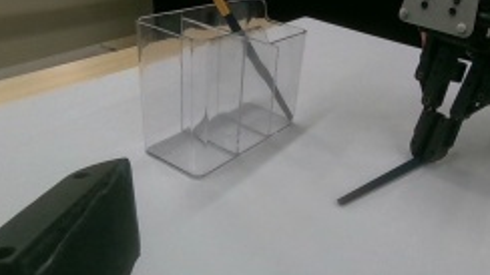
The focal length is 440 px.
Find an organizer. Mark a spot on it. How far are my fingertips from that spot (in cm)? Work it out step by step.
Where the fingertips would meet: pixel (324, 177), depth ≈ 11.4 cm
Organizer: pixel (217, 73), depth ≈ 27.9 cm
Forward = object depth - fingertip depth = 27.9 - 11.4 = 16.5 cm
Right of the fingertips ≈ -5.4 cm
Down from the fingertips ≈ -5.6 cm
Straight-line distance = √(forward² + right² + down²) = √(16.5² + (-5.4)² + (-5.6)²) = 18.2 cm
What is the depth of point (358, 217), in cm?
29.1
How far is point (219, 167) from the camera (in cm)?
32.5
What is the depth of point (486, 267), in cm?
26.3
